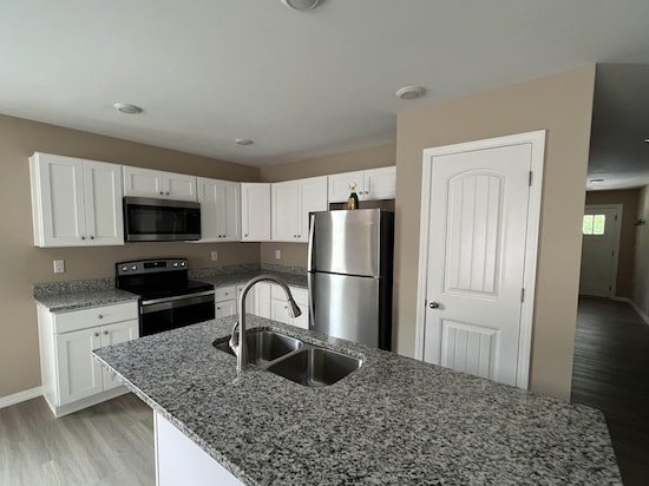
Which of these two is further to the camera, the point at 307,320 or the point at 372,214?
the point at 307,320

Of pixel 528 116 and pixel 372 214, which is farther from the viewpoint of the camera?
pixel 372 214

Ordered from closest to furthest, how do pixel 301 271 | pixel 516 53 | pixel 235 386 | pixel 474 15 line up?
pixel 235 386 < pixel 474 15 < pixel 516 53 < pixel 301 271

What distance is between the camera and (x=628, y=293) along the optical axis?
691 centimetres

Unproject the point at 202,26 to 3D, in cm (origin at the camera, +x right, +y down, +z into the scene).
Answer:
(-60, -105, 150)

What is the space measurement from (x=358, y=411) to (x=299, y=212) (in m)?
3.06

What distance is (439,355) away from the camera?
7.96 feet

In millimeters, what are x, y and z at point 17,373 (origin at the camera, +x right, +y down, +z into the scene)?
(-2732, 1160, 2557)

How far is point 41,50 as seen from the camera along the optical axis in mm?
1632

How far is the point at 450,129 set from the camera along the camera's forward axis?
2.38 m

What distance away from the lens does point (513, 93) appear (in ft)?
6.97

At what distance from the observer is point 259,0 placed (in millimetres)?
1339

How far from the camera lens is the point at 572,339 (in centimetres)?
196

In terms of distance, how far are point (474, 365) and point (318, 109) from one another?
2.32 meters

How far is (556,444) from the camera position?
883mm

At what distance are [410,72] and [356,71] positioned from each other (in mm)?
333

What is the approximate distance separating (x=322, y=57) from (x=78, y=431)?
3.16 meters

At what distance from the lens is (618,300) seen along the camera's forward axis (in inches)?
274

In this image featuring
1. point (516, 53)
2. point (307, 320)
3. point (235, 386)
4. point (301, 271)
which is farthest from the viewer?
point (301, 271)

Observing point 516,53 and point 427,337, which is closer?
point 516,53

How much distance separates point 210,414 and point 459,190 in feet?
7.01

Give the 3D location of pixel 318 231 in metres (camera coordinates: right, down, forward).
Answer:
(-0.07, -0.10, 2.96)

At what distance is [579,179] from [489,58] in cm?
90
